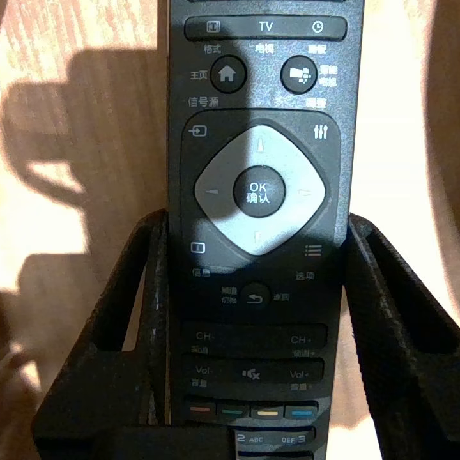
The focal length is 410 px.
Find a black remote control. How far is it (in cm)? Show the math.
Location: (263, 55)
Edges: (169, 228), (346, 230)
Span in the image = √((346 - 169)² + (230 - 228)²) = 177 px
Physical span ≈ 3.8 cm
Distance = focal length × physical span / span in the image = 410 × 3.8 / 177 = 8.8 cm
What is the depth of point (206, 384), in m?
0.10
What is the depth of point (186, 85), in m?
0.08
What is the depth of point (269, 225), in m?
0.09
